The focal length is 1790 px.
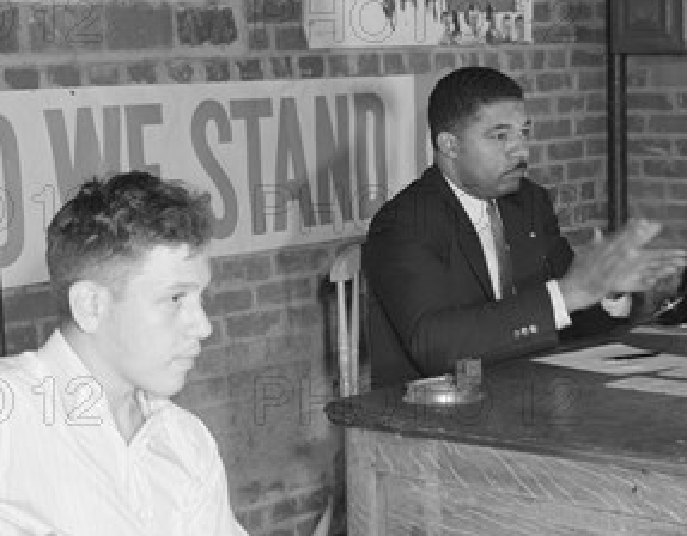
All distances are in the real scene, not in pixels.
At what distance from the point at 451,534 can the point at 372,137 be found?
249cm

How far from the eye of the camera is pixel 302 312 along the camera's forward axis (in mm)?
5450

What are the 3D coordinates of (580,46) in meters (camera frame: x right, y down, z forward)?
(0.87, -0.82, 6.59)

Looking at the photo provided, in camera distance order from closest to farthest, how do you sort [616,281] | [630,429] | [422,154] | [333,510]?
1. [630,429]
2. [616,281]
3. [333,510]
4. [422,154]

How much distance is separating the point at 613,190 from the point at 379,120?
1410mm

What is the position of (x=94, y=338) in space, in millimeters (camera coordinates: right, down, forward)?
(-369, 106, 2697)

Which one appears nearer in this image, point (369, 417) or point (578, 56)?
point (369, 417)

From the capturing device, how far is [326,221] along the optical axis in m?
5.47

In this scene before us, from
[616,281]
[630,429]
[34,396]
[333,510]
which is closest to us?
[34,396]

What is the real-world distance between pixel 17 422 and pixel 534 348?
173cm

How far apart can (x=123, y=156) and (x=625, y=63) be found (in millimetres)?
2526

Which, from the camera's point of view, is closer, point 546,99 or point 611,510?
point 611,510

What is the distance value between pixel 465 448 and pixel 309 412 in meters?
2.28

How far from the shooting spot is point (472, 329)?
13.0 feet

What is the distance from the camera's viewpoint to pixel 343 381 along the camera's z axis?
14.8 feet

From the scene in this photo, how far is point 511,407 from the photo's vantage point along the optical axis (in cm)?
337

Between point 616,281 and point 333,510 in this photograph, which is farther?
point 333,510

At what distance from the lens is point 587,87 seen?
6.66 metres

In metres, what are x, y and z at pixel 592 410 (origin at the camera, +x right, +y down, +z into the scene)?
(0.46, 0.27, 3.31)

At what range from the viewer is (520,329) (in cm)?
395

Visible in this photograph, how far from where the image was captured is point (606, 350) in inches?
154

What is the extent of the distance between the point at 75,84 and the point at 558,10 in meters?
2.33

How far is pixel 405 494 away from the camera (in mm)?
3369
